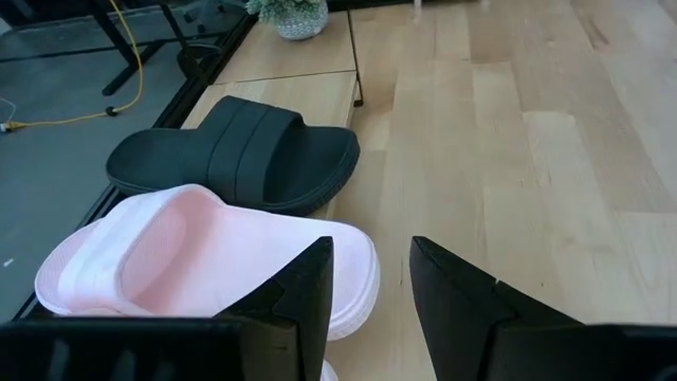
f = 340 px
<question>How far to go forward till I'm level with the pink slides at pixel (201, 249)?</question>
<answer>roughly 11.9 cm</answer>
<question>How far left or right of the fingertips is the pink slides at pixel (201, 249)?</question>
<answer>left: 11.0 cm</answer>
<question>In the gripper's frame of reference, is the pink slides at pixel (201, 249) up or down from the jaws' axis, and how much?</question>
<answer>down: 6.5 cm</answer>
